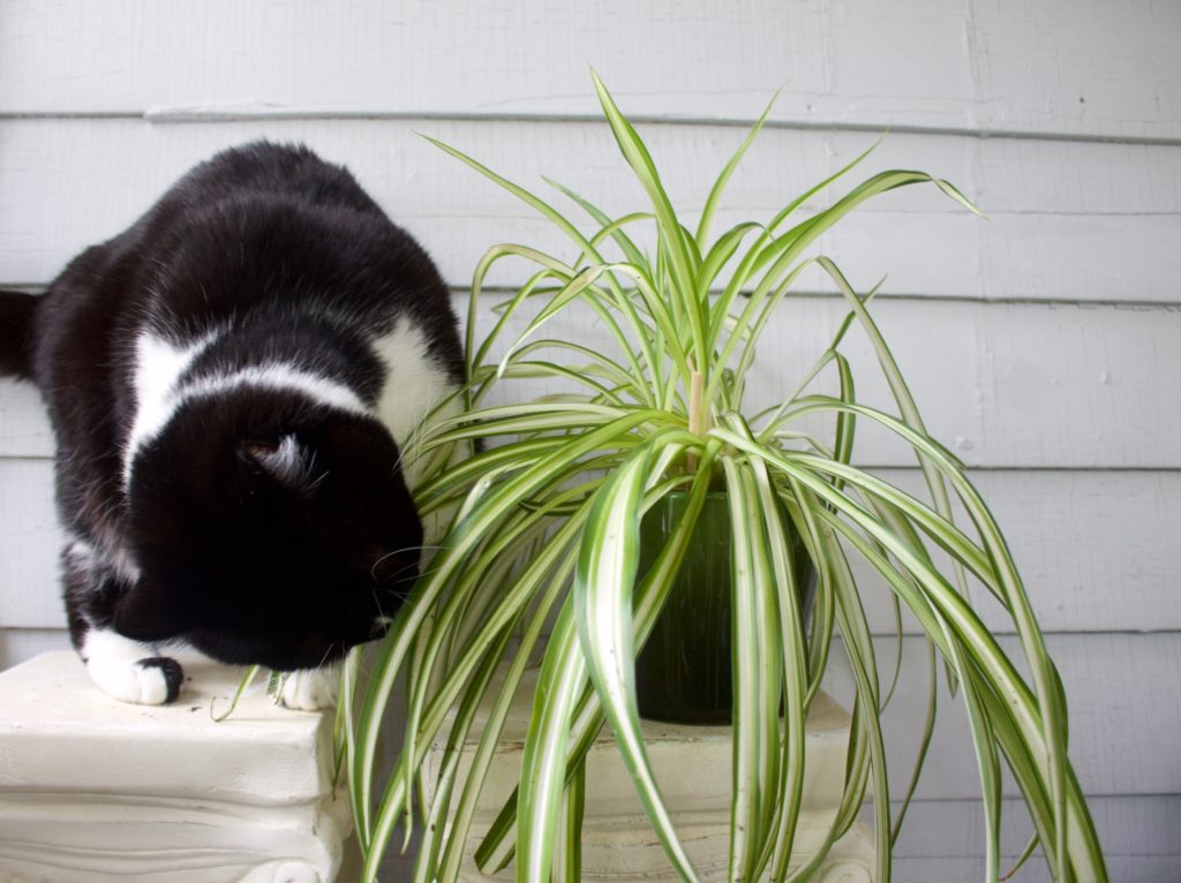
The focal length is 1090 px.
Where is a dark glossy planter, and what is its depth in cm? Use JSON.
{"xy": [697, 618], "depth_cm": 59.1}
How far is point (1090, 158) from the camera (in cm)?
80.6
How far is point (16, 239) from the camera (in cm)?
77.9
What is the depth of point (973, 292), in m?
0.796
